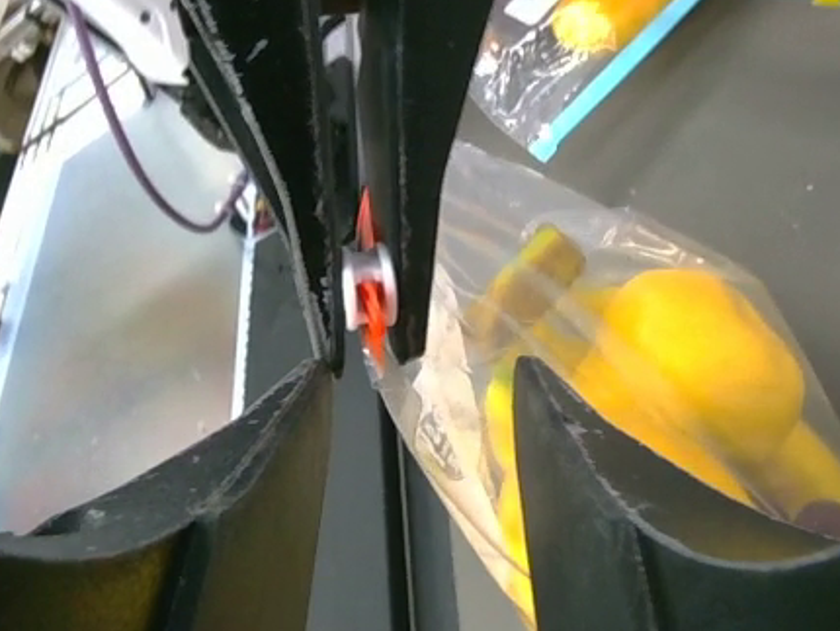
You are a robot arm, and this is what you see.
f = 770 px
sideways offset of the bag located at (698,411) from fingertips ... 87 mm right
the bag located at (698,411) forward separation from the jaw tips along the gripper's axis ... 43 mm
